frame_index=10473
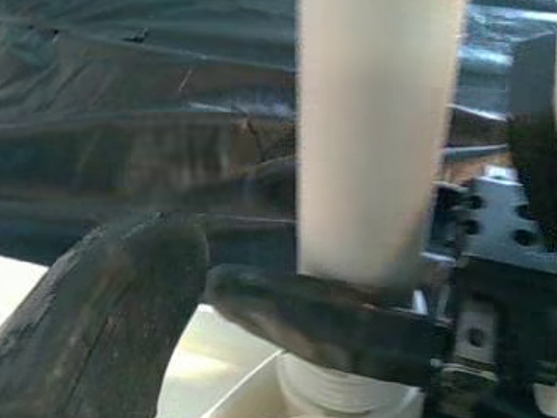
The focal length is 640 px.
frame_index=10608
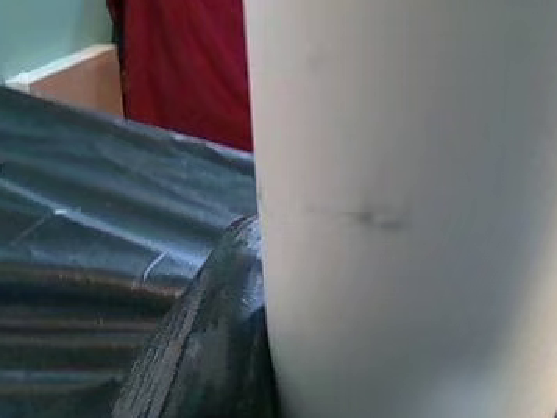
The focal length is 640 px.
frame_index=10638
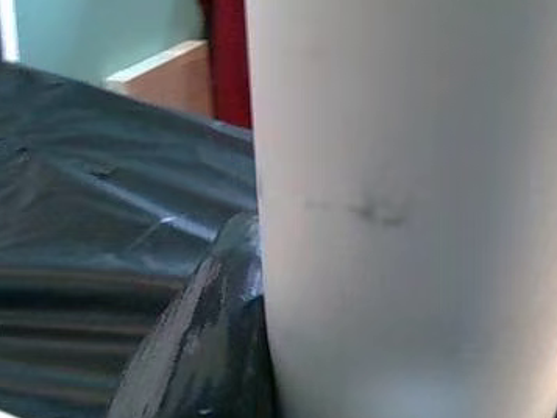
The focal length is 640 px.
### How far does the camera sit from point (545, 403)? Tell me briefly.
It's about 6.1 centimetres away.

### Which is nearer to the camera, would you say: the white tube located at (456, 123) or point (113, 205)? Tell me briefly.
Pretty sure it's the white tube located at (456, 123).

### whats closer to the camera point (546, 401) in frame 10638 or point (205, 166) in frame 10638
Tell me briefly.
That would be point (546, 401) in frame 10638.

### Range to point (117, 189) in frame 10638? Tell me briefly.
That's 62.2 centimetres.

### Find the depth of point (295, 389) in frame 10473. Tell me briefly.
23.7 centimetres from the camera.

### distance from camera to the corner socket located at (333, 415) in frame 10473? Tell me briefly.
Looks like 23.0 centimetres.

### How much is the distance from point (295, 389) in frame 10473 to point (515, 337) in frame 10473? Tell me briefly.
Roughly 9.2 centimetres.

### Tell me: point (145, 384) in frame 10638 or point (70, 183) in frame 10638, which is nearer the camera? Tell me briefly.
Point (145, 384) in frame 10638 sits closer.

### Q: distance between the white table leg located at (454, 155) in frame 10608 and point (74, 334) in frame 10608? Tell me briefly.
Close to 41.9 centimetres.

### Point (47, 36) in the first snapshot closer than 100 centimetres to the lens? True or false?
True

